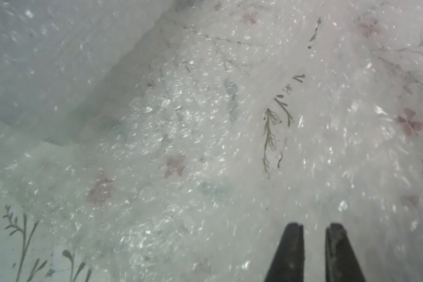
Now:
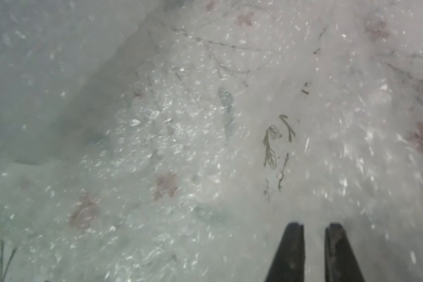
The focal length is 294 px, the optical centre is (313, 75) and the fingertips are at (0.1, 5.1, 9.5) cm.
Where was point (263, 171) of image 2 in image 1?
[263, 151]
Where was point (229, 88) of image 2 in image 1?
[234, 79]
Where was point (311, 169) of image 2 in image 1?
[307, 150]
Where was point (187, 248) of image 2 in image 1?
[194, 217]
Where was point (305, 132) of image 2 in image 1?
[303, 118]
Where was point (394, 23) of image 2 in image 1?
[385, 19]
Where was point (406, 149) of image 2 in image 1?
[394, 132]
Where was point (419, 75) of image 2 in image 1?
[407, 67]
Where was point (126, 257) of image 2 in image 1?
[139, 225]
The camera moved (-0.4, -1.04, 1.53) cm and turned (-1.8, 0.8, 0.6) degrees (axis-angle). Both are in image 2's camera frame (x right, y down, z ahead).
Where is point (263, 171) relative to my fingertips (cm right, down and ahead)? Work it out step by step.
Match in image 1: (263, 151)
Lens distortion: small
With the camera's turn undone = (263, 151) rotated by (1.8, -0.8, -0.6) degrees = (260, 142)
Parallax in y = 142 - 171 = -29 px
Pixels from centre = 142 - 75 = 67 px
Depth = (focal length × move down - pixels from centre × move ahead) / parallax = (294 × (-1.04) - 67 × 1.53) / (-29) = (-305.76 - 102.51) / (-29) = -408.27 / (-29) = 14.1 cm
Right of the camera ≈ -2.4 cm
Down from the camera ≈ 4.3 cm
From the fingertips = (right, down, depth) - fingertips = (-2.4, 4.3, 14.1) - (0.1, 5.1, 9.5) = (-2.5, -0.8, 4.6) cm
Between the fingers? no
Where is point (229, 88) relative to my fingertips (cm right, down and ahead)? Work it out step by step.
Match in image 1: (234, 79)
Lens distortion: small
With the camera's turn undone = (234, 79) rotated by (1.8, -0.8, -0.6) degrees = (230, 71)
Parallax in y = 71 - 88 = -17 px
Pixels from centre = 71 - 75 = -4 px
Depth = (focal length × move down - pixels from centre × move ahead) / parallax = (294 × (-1.04) - (-4) × 1.53) / (-17) = (-305.76 - (-6.12)) / (-17) = -299.64 / (-17) = 17.6 cm
Right of the camera = (x - centre x) × depth / focal length = (229 - 313) × 17.6 / 294 = -5.0 cm
Down from the camera = (y - centre y) × depth / focal length = (88 - 75) × 17.6 / 294 = 0.8 cm
From the fingertips = (right, down, depth) - fingertips = (-5.0, 0.8, 17.6) - (0.1, 5.1, 9.5) = (-5.1, -4.3, 8.1) cm
Between the fingers? no
